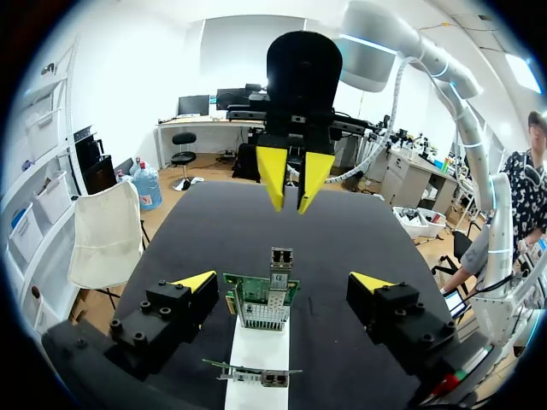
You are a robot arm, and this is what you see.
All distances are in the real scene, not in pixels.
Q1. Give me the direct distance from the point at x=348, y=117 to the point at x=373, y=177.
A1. Just about 237.5 cm.

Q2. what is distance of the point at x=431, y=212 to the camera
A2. The point at x=431, y=212 sits about 167.8 cm away.

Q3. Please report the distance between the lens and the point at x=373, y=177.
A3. Roughly 218.6 cm.

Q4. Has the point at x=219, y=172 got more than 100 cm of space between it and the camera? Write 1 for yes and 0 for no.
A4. 1

